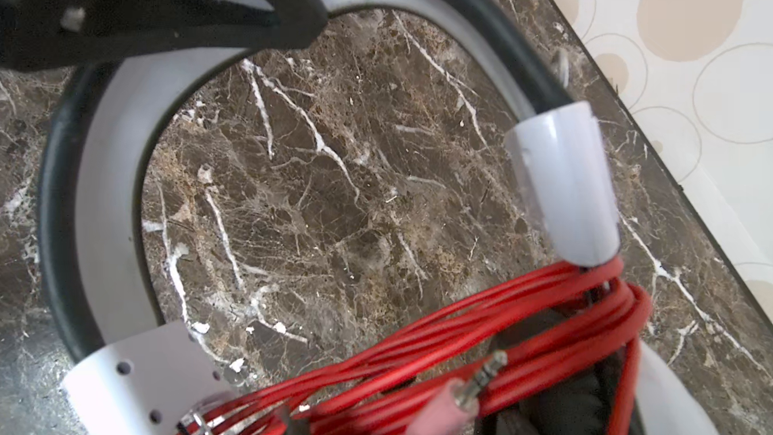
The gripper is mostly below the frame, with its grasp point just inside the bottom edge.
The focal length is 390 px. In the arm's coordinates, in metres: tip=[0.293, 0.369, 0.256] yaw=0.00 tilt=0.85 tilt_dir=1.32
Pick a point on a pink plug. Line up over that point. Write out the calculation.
Pink plug: pixel (449, 409)
Where the gripper would land: (403, 432)
Error right in the picture ≈ 0.006 m
Error up in the picture ≈ 0.006 m
Picture right, in the arm's axes = (cos(yaw), sin(yaw)) = (cos(0.00), sin(0.00)) = (1.000, 0.000)
Picture up, in the arm's axes = (-sin(yaw), cos(yaw)) = (0.000, 1.000)
Move = error right × picture right + error up × picture up = 0.006 × (1.000, 0.000) + 0.006 × (0.000, 1.000) = (0.006, 0.006) m
Goal = tip + move = (0.293, 0.369) + (0.006, 0.006) = (0.299, 0.375) m
Length of the move = √(0.006² + 0.006²) = 0.008 m
Lined up to begin with (within 0.02 m)? 0.008 < 0.02, so yes
